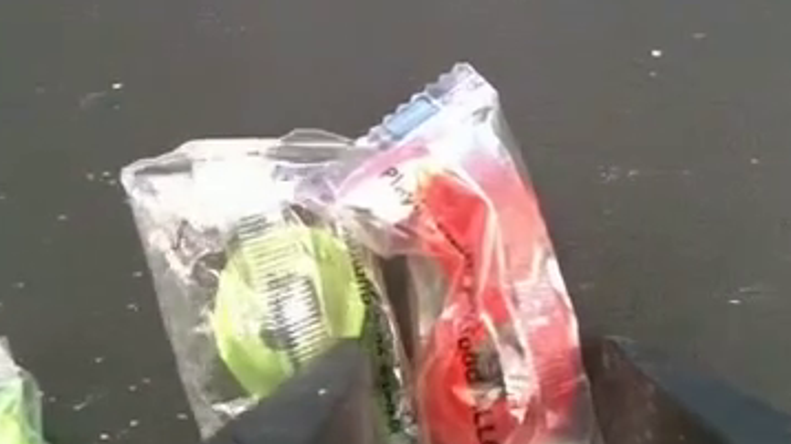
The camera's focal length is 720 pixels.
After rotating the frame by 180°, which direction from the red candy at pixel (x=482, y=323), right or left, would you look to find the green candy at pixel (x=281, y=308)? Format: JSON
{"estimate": "right"}

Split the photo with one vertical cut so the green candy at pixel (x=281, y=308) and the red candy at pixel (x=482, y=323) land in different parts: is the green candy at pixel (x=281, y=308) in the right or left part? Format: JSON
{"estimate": "left"}

